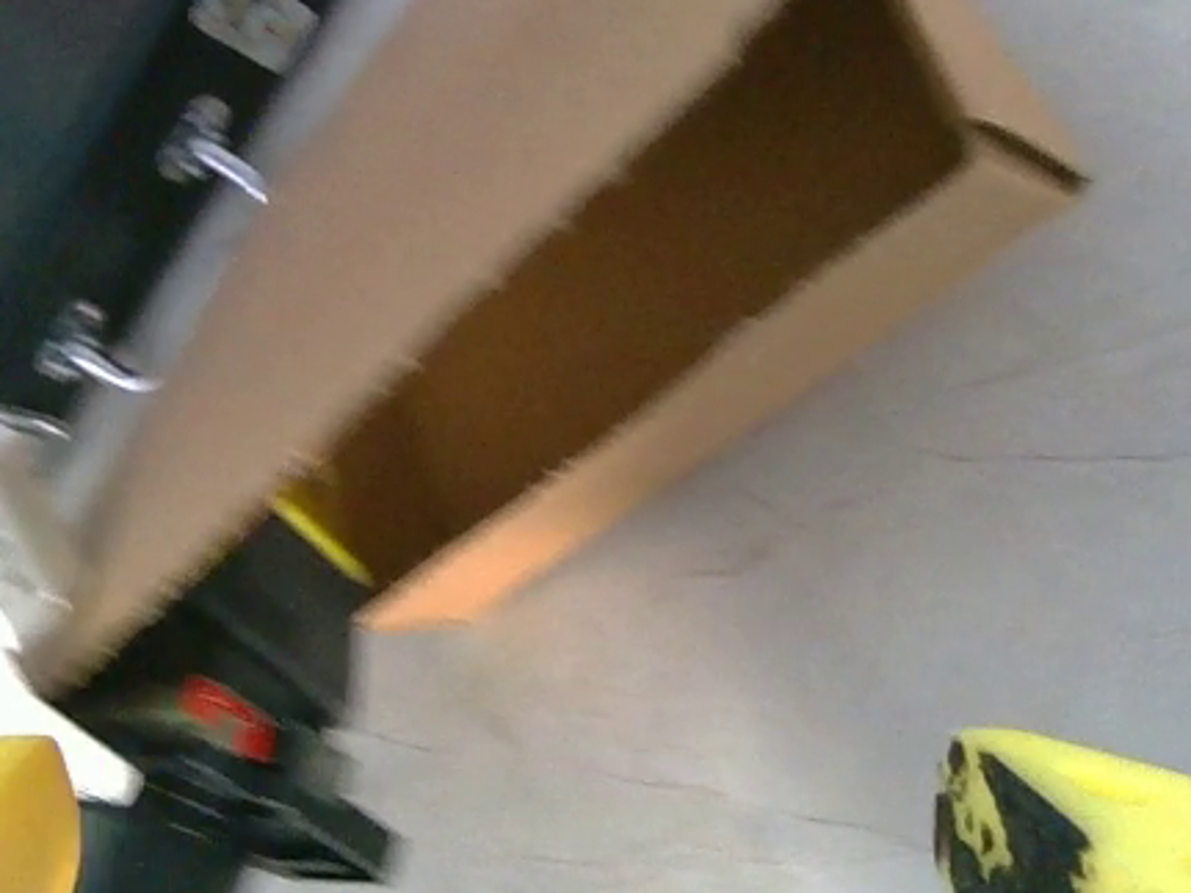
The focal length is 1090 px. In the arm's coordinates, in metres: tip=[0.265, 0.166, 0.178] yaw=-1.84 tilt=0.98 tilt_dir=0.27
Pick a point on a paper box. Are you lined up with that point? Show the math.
Paper box: at (725, 385)
Where the gripper would land, going straight down: (1006, 767)
Gap right in the picture ≈ -0.035 m
Gap up in the picture ≈ 0.078 m
Picture right, in the arm's axes = (cos(yaw), sin(yaw)) = (cos(-1.84), sin(-1.84)) = (-0.266, -0.964)
Picture up, in the arm's axes = (-sin(yaw), cos(yaw)) = (0.964, -0.266)
Move = gap right * picture right + gap up * picture up = -0.035 * (-0.266, -0.964) + 0.078 * (0.964, -0.266) = (0.085, 0.013) m
Goal = tip + move = (0.265, 0.166) + (0.085, 0.013) = (0.350, 0.179) m
Distance to move = sqrt(0.085^2 + 0.013^2) = 0.086 m
Lined up (within 0.02 m)? 0.086 >= 0.02, so no
